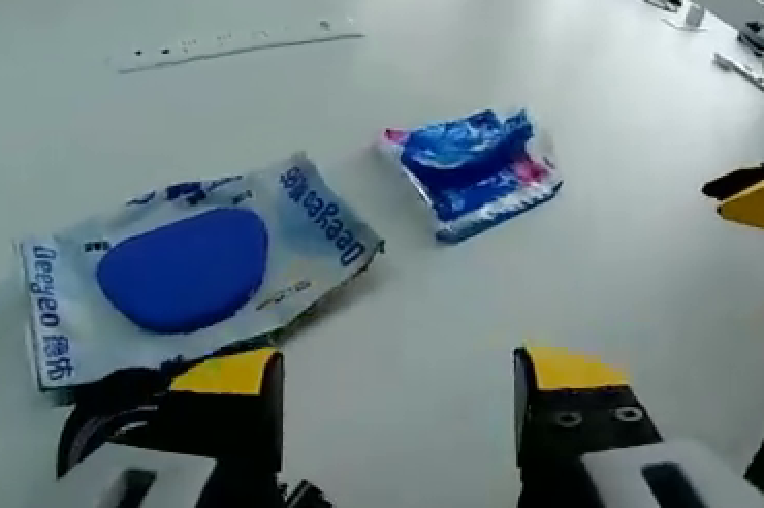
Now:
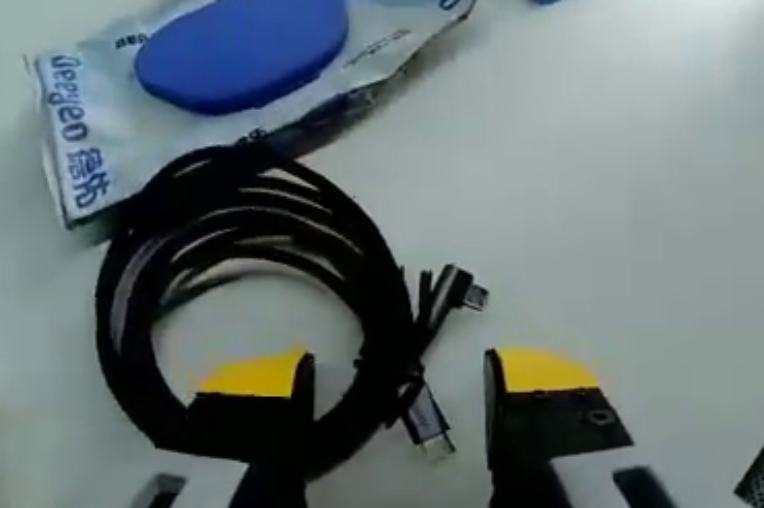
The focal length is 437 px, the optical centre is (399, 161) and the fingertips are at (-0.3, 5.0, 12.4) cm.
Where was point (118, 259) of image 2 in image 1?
[75, 423]
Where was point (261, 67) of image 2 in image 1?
[190, 300]
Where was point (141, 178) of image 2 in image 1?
[95, 373]
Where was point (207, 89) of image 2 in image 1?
[148, 311]
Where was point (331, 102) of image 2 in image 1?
[237, 341]
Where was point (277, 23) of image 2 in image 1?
[207, 260]
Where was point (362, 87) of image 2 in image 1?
[262, 334]
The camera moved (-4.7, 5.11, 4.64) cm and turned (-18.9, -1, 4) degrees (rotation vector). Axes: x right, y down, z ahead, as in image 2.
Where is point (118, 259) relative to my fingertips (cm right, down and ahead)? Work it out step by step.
Match in image 1: (75, 423)
Lens distortion: too large to triangulate
Estimated depth ≈ 13.0 cm
Right of the camera ≈ -10.1 cm
Down from the camera ≈ 3.5 cm
From the fingertips = (right, down, depth) - fingertips = (-10.1, 3.5, 13.0) - (-0.3, 5.0, 12.4) = (-9.8, -1.5, 0.6) cm
Between the fingers? no
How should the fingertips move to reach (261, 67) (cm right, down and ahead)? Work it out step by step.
Match in image 1: (190, 300)
Lens distortion: too large to triangulate
Estimated depth ≈ 17.6 cm
Right of the camera ≈ -5.9 cm
Down from the camera ≈ -4.0 cm
From the fingertips = (right, down, depth) - fingertips = (-5.9, -4.0, 17.6) - (-0.3, 5.0, 12.4) = (-5.6, -9.0, 5.2) cm
Between the fingers? no
